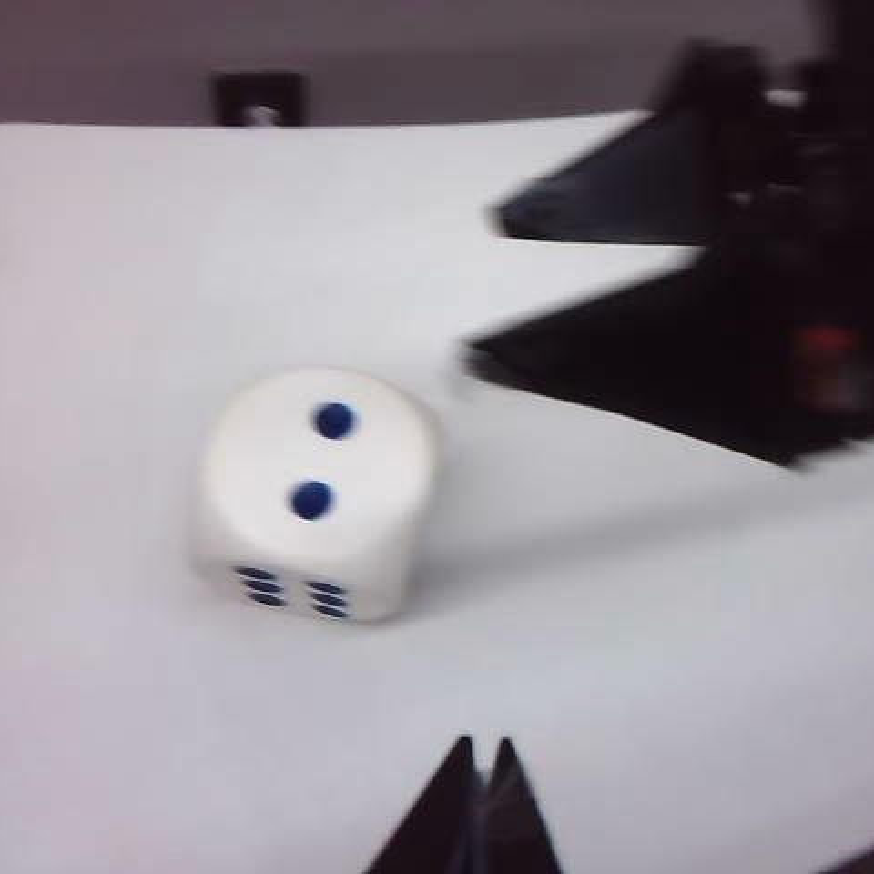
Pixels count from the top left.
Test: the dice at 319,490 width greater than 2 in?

yes

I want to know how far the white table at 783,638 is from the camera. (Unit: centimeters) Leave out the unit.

40.2

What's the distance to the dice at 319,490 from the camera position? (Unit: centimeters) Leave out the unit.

29.6

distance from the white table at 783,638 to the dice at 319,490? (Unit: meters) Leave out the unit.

0.235

